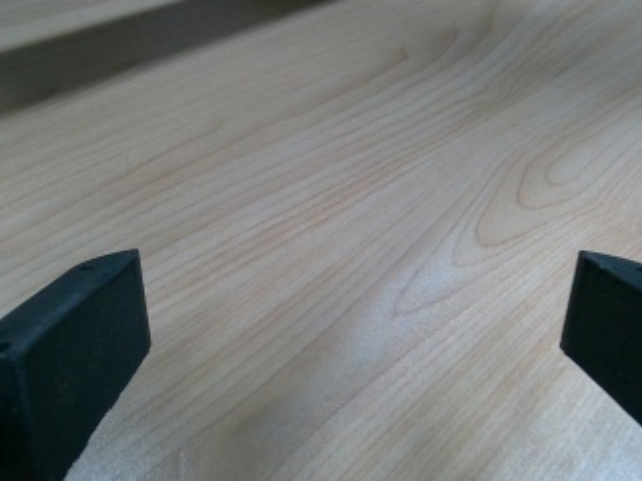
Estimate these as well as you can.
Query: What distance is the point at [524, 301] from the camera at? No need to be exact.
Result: Approx. 0.19 m.
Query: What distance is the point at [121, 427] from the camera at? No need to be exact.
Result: Approx. 0.14 m.
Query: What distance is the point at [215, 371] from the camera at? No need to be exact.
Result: Approx. 0.16 m.
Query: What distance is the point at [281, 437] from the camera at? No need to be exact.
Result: Approx. 0.15 m.
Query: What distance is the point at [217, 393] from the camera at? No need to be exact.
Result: Approx. 0.15 m.
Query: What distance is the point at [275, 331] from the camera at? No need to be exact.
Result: Approx. 0.17 m.
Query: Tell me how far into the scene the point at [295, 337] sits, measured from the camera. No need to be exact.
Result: Approx. 0.17 m.
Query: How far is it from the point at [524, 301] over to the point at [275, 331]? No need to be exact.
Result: Approx. 0.11 m.
